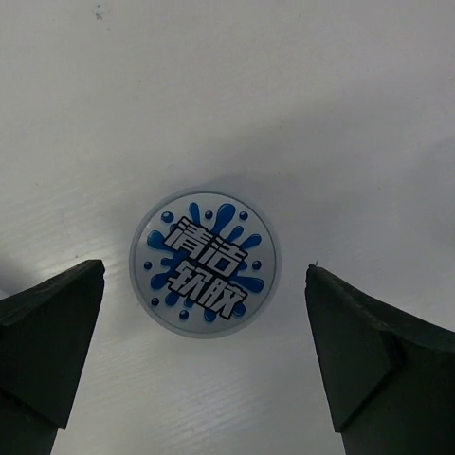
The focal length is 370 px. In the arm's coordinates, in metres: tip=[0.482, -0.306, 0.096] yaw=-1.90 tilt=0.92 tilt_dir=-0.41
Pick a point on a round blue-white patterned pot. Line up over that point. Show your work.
Round blue-white patterned pot: at (204, 263)
Going straight down, the gripper lands at: (201, 271)
Offset right in the picture ≈ 0.001 m
Offset up in the picture ≈ 0.003 m
Picture right, in the arm's axes = (cos(yaw), sin(yaw)) = (cos(-1.90), sin(-1.90)) = (-0.323, -0.946)
Picture up, in the arm's axes = (-sin(yaw), cos(yaw)) = (0.946, -0.323)
Move = offset right × picture right + offset up × picture up = 0.001 × (-0.323, -0.946) + 0.003 × (0.946, -0.323) = (0.003, -0.002) m
New position = tip + move = (0.482, -0.306) + (0.003, -0.002) = (0.485, -0.308) m
Length of the move = √(0.003² + (-0.002)²) = 0.004 m
Lined up already (within 0.02 m)? 0.004 < 0.02, so yes
